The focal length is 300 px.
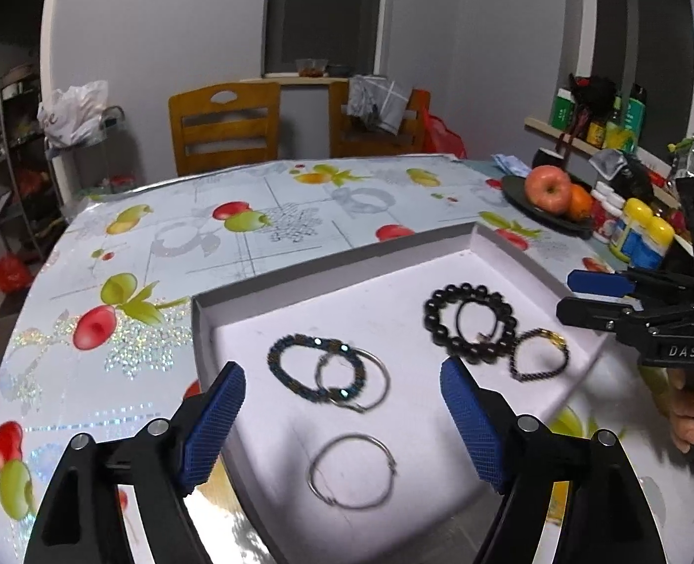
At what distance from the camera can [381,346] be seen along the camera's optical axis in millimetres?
220

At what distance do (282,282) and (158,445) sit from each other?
0.567 ft

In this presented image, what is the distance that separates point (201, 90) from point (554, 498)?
127.8cm

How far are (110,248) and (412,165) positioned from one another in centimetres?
54.3

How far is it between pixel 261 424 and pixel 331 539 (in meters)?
0.08

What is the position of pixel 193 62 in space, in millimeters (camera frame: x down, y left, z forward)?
(-834, 578, 820)

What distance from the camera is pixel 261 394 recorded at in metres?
0.18

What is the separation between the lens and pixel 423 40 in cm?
105.8

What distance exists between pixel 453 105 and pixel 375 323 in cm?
143.4

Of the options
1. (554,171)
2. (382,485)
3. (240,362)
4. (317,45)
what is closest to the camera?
(382,485)

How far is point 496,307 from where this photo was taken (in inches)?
9.93

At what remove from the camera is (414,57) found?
1.11m

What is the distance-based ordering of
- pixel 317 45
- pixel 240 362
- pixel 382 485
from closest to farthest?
pixel 382 485
pixel 240 362
pixel 317 45

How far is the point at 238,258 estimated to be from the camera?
0.29m

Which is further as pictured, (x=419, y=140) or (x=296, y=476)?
(x=419, y=140)

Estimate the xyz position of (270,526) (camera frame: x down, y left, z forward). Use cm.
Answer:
(11.7, 3.6, 10.7)

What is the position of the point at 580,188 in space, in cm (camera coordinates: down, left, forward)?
(-17.4, -42.9, 42.0)

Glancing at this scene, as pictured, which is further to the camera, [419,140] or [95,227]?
[419,140]

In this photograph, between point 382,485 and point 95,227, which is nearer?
point 382,485

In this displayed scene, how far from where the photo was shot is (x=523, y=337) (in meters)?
0.23

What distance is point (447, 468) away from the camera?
14.8cm

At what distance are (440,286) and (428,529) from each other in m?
0.21

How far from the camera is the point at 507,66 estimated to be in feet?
2.86
